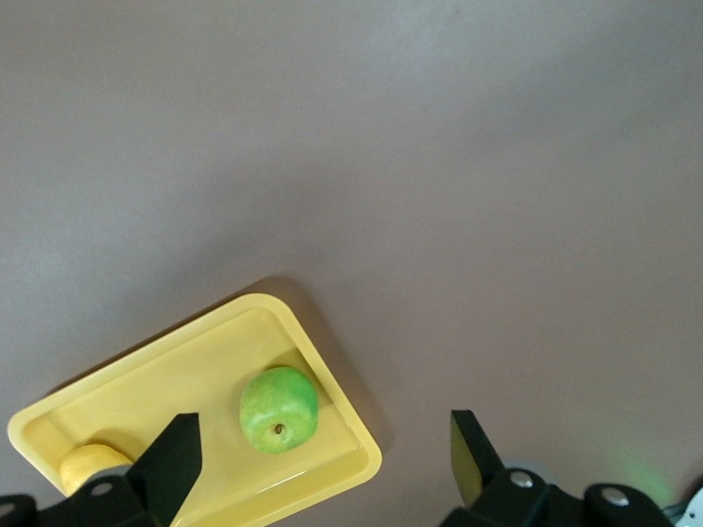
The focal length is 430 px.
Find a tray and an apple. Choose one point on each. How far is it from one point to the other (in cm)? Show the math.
Tray: pixel (199, 368), depth ≈ 45.2 cm
Apple: pixel (279, 400), depth ≈ 39.8 cm
Gap in the image plane ≈ 9.7 cm
Depth gap = 45.2 - 39.8 = 5.4 cm
Straight-line distance = √(gap in the image plane² + depth gap²) = √(9.7² + 5.4²) = 11.1 cm
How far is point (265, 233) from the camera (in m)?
0.41
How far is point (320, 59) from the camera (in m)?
0.36
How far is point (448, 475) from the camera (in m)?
0.53
